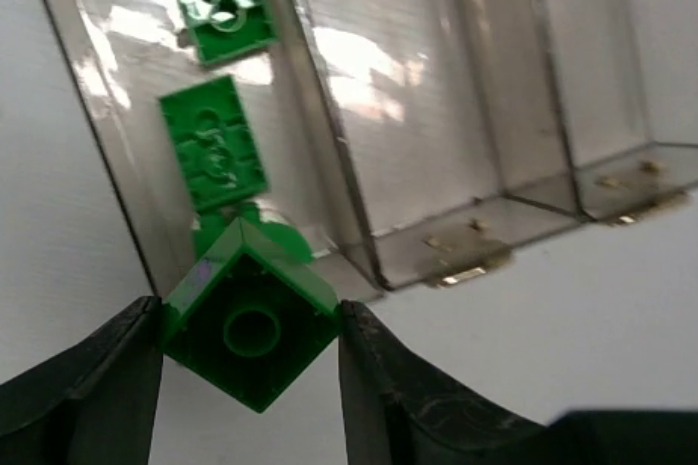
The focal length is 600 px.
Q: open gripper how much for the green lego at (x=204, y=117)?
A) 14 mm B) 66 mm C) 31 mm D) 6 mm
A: C) 31 mm
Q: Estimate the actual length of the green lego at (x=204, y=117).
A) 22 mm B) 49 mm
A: B) 49 mm
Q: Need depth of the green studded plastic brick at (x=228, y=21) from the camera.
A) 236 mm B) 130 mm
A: A) 236 mm
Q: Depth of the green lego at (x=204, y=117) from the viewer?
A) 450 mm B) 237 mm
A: B) 237 mm
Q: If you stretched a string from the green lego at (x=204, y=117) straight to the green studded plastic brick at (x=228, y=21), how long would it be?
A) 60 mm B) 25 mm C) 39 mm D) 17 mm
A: C) 39 mm
